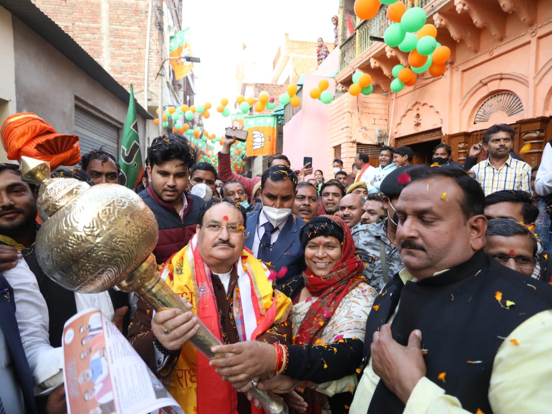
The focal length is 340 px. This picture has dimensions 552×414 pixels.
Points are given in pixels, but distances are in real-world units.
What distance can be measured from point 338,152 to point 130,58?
324 inches

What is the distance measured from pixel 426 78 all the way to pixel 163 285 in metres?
8.28

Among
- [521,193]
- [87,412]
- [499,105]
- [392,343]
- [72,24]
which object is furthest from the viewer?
[72,24]

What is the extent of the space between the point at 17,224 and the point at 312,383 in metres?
1.56

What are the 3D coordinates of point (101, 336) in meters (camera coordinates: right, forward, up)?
(-0.41, 0.79, -0.31)

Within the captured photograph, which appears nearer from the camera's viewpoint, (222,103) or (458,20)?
(458,20)

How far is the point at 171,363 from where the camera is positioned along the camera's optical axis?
1450mm

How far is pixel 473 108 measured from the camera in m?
6.67

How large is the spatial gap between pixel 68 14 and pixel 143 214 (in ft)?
47.0

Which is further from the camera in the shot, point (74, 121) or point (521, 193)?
point (74, 121)

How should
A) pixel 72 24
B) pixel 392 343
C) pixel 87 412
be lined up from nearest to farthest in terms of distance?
pixel 87 412 < pixel 392 343 < pixel 72 24

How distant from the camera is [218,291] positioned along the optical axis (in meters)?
1.78

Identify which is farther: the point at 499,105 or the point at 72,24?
the point at 72,24

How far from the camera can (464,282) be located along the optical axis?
1179 mm

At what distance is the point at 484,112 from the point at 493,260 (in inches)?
252

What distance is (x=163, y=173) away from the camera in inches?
97.5

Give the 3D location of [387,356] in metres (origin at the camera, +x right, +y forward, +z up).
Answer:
(0.37, 1.15, -0.50)

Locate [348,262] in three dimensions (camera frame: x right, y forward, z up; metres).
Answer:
(0.43, 2.06, -0.33)

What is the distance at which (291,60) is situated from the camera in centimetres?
2700

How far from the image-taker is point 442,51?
631 centimetres

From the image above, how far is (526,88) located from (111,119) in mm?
9057

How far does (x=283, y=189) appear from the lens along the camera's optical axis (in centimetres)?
285

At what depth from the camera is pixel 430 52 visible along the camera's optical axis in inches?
236
